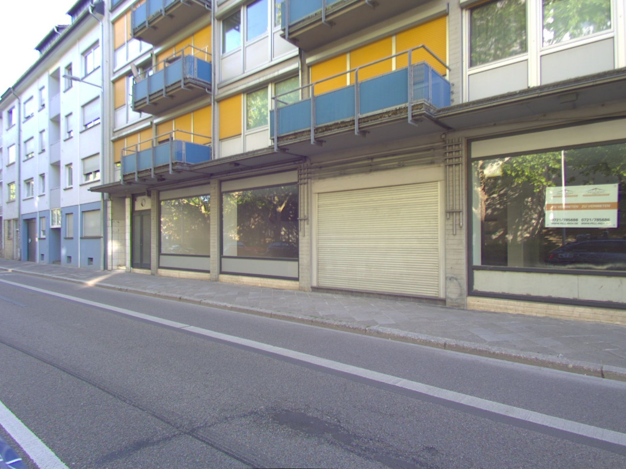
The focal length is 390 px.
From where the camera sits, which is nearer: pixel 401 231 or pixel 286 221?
pixel 401 231

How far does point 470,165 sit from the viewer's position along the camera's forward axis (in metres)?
8.00

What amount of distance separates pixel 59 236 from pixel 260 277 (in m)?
19.3

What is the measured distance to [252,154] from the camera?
10.4 meters

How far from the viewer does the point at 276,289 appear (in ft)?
36.5

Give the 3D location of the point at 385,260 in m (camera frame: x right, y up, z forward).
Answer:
(1.66, -0.59, 9.15)

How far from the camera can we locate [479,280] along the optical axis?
25.9 ft

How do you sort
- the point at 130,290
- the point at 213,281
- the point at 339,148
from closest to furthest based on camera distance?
1. the point at 339,148
2. the point at 130,290
3. the point at 213,281

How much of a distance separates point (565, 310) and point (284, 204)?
51.9ft

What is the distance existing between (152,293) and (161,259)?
4326 mm

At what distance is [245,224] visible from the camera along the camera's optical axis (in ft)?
62.8

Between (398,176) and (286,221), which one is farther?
(286,221)

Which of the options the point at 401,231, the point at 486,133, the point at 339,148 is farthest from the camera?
the point at 339,148

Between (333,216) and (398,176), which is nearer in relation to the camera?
(398,176)

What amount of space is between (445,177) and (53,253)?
2492 centimetres

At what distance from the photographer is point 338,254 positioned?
9.95 m

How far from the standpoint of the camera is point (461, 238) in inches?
315

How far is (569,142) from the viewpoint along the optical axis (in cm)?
698

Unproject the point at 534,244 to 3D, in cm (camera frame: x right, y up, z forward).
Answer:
(767, -35, 1402)

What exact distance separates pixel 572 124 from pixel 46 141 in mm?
27617

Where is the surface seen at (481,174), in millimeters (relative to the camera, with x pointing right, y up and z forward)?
(3552, 1233, 8453)

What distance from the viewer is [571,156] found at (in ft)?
25.7

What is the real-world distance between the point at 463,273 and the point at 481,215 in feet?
4.51
